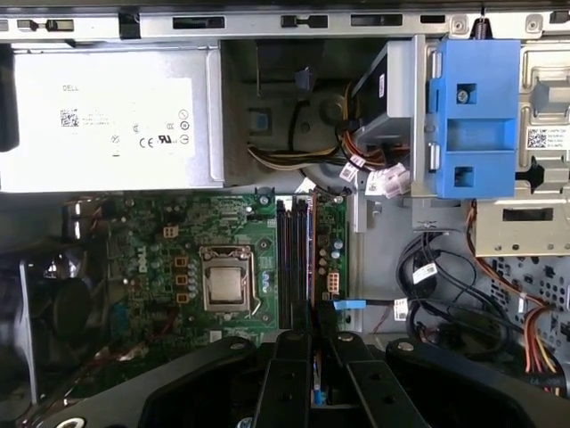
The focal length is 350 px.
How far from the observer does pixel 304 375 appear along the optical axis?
9.0 centimetres

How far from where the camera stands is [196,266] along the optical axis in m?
0.35

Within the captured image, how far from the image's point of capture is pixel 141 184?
0.656 ft

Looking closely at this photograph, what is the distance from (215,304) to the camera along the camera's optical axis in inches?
13.74

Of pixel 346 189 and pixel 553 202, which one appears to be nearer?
pixel 553 202

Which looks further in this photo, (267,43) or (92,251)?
(92,251)

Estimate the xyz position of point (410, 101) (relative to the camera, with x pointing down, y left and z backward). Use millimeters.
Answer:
(-64, -68, -192)

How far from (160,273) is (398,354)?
29.3 centimetres

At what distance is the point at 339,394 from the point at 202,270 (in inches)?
10.44

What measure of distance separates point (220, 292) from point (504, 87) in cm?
28.2

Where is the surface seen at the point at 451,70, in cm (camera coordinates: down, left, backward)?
(-7.6, -8.6, -18.1)

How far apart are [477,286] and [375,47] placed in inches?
10.75

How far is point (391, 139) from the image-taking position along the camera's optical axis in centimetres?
29.5

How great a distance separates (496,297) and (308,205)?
20.9 cm

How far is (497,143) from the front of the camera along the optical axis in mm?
191

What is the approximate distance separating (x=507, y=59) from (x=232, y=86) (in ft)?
0.54

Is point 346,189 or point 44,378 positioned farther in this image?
point 346,189

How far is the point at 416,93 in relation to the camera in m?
0.19

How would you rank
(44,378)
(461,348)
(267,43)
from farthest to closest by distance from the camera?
(461,348) > (44,378) > (267,43)

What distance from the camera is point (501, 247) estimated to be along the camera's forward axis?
19.9 cm

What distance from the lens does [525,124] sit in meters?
0.19

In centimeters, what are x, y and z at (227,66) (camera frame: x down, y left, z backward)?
(-9.4, 3.6, -21.7)

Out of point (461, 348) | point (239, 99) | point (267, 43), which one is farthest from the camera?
point (461, 348)
